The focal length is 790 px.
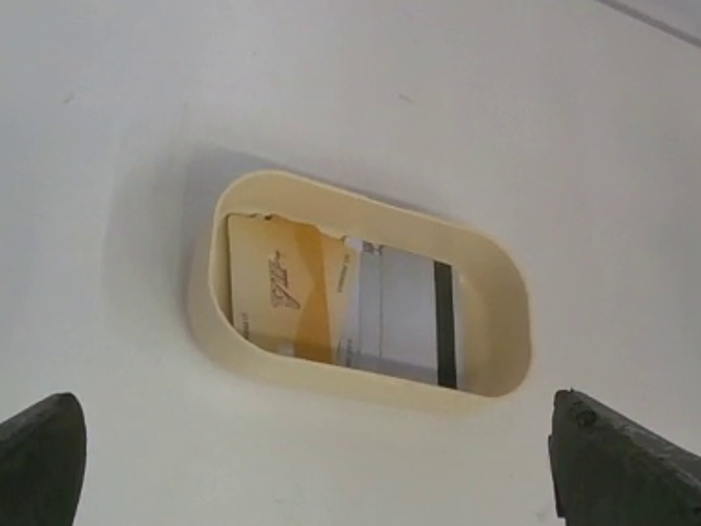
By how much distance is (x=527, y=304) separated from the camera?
0.450 metres

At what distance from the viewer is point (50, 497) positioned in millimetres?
124

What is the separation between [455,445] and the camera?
440 millimetres

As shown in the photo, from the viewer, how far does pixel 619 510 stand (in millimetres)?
113

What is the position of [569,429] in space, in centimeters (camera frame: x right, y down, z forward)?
(3.8, 2.9, 13.7)

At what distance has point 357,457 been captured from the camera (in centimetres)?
40.8

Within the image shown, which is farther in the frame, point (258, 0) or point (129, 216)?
point (258, 0)

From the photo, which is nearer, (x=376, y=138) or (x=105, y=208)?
(x=105, y=208)

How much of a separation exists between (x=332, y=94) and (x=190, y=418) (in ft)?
0.760

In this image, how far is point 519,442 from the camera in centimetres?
46.2

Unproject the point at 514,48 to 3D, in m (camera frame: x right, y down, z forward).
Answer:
(0.123, -0.161, 0.614)

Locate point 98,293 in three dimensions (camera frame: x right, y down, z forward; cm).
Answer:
(-12.2, 1.5, 37.7)

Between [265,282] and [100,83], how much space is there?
140mm

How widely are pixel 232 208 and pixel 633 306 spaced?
0.303 m

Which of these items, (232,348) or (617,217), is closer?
(232,348)

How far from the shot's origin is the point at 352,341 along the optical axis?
16.71 inches

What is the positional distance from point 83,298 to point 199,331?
0.057 metres

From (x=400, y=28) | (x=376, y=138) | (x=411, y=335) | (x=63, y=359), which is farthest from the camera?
(x=400, y=28)

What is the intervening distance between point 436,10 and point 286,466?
36.2cm

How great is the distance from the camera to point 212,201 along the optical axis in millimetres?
429

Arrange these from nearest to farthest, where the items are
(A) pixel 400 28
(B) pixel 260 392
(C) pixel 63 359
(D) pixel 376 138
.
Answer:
1. (C) pixel 63 359
2. (B) pixel 260 392
3. (D) pixel 376 138
4. (A) pixel 400 28

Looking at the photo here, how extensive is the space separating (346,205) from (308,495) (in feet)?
0.510

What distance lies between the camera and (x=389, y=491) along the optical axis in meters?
0.408
